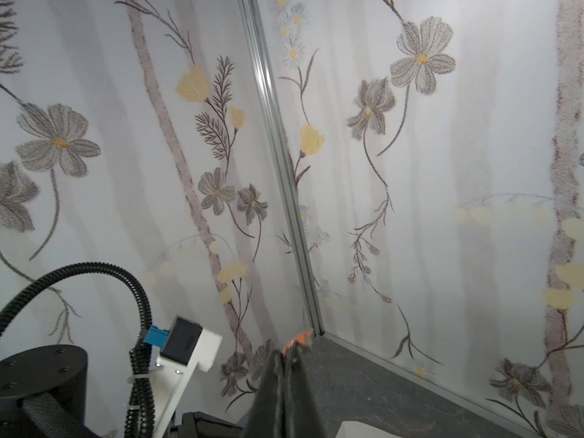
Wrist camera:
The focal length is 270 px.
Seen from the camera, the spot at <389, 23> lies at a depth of 48.2 centimetres.
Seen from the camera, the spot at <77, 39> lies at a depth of 42.9 centimetres.
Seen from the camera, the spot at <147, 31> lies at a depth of 49.9 centimetres.
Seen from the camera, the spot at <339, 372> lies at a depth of 75.0 centimetres.
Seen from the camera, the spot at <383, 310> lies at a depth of 71.7 centimetres.
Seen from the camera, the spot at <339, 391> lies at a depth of 69.8 centimetres.
